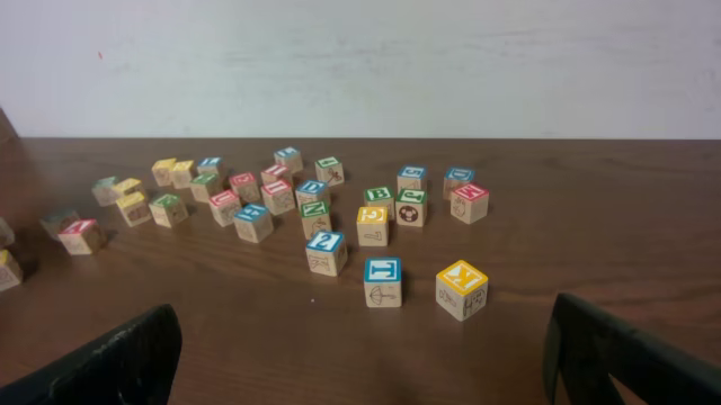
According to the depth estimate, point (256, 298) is 33.7cm from the camera.
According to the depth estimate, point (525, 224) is 39.1cm from the camera.
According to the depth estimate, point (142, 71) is 68.1cm from the camera.
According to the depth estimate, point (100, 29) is 65.7cm from the camera.
